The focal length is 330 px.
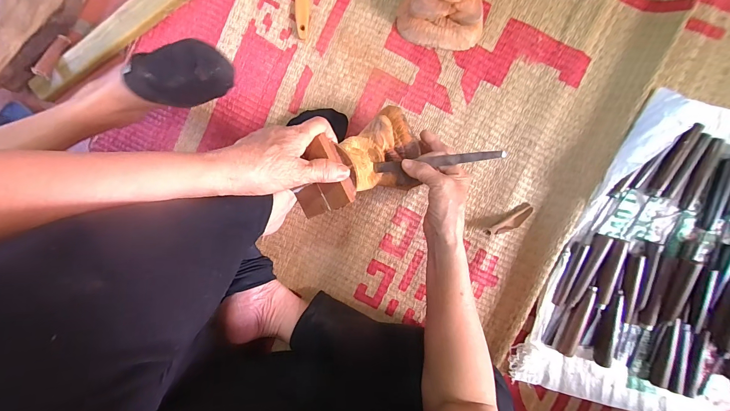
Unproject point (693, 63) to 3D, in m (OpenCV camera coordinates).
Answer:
(0.464, -0.200, 0.466)

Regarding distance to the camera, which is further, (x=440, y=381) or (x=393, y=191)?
(x=393, y=191)

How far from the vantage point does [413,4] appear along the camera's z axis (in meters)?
0.445

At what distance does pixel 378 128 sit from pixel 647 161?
14.38 inches

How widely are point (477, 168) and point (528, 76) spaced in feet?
0.503

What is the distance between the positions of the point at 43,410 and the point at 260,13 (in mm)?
519

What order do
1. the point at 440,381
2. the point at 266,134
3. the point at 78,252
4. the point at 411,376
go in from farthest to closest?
1. the point at 411,376
2. the point at 440,381
3. the point at 266,134
4. the point at 78,252

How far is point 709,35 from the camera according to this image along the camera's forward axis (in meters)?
0.458

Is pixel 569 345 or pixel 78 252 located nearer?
pixel 78 252

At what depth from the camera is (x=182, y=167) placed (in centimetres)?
25.8

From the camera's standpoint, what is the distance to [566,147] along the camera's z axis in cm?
49.3

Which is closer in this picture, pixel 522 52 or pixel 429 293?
pixel 429 293

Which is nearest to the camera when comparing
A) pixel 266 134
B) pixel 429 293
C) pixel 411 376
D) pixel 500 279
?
pixel 266 134

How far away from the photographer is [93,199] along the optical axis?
22.3 cm

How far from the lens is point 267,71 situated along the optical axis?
50.4cm

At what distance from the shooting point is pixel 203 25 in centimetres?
50.1

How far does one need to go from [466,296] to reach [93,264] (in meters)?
0.359

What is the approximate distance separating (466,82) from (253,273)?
427 mm

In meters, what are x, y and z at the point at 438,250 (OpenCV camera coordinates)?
(0.092, 0.056, 0.412)

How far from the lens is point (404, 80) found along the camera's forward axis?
1.639 ft

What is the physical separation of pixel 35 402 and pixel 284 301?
0.369m

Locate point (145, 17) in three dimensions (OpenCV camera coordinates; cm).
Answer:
(-32.6, -27.8, 48.9)

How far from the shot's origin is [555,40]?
48.3 cm
